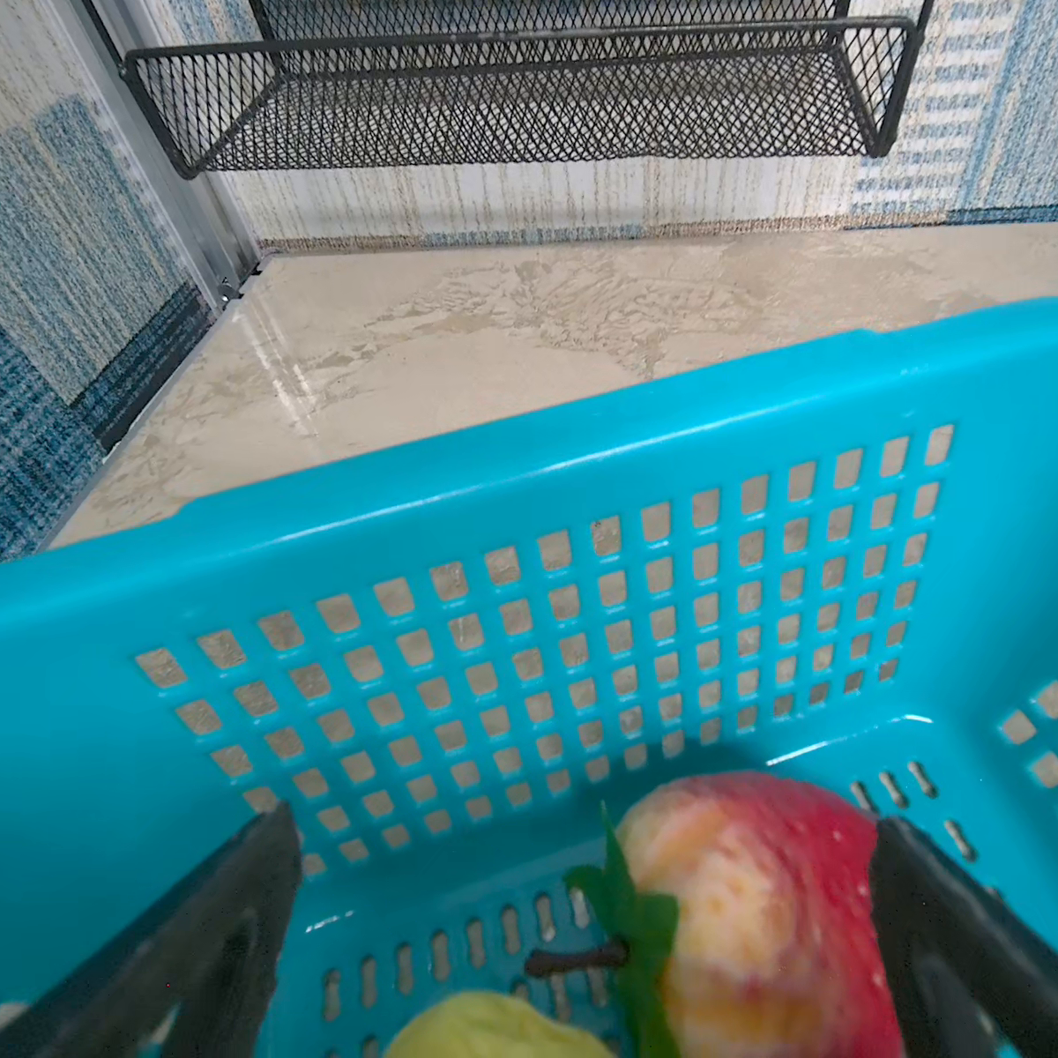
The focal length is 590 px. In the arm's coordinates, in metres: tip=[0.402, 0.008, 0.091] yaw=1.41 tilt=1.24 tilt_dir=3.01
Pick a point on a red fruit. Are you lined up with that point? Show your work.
Red fruit: pixel (747, 843)
Spot straight below the gripper: (591, 913)
Error right in the picture ≈ 0.030 m
Error up in the picture ≈ 0.006 m
Picture right, in the arm's axes = (cos(yaw), sin(yaw)) = (cos(1.41), sin(1.41)) = (0.160, 0.987)
Picture up, in the arm's axes = (-sin(yaw), cos(yaw)) = (-0.987, 0.160)
Move = error right * picture right + error up * picture up = 0.030 * (0.160, 0.987) + 0.006 * (-0.987, 0.160) = (-0.001, 0.031) m
Goal = tip + move = (0.402, 0.008) + (-0.001, 0.031) = (0.401, 0.039) m
Length of the move = sqrt((-0.001)^2 + 0.031^2) = 0.031 m
Lined up (within 0.02 m)? 0.031 >= 0.02, so no
